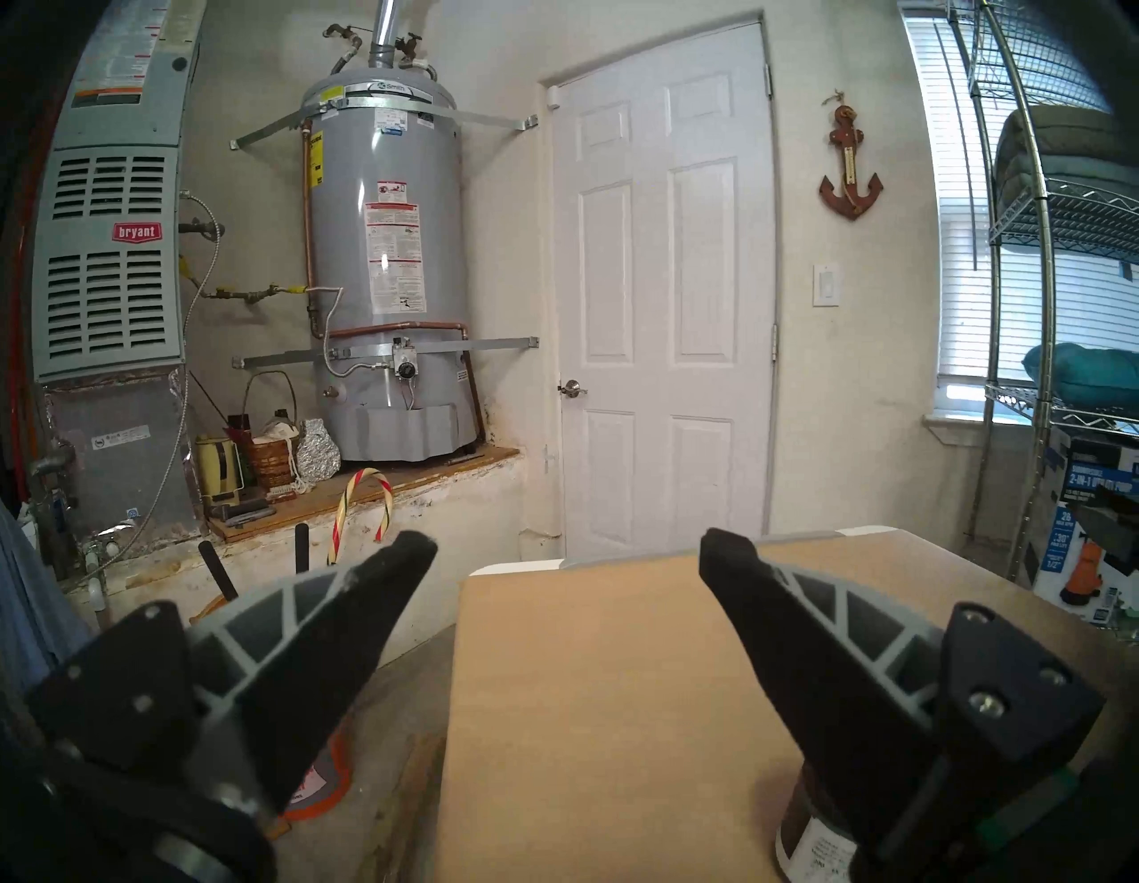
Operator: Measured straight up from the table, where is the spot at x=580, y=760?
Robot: 0.0 inches
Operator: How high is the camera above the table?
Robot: 10.4 inches
